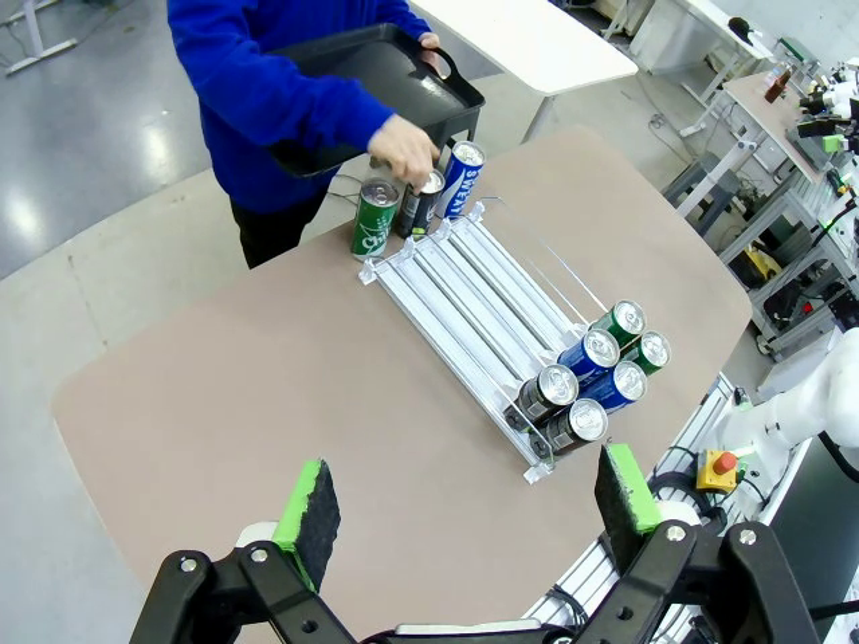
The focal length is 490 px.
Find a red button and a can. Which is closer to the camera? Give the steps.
Red button: pixel (726, 462), depth ~ 77.6 cm
Can: pixel (377, 200), depth ~ 60.6 cm
Depths: 60.6 < 77.6
Closer to the camera: can
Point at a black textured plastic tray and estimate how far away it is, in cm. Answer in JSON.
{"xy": [380, 54], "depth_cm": 78.3}
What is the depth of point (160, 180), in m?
1.706
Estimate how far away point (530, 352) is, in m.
0.706
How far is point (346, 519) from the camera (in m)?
0.546
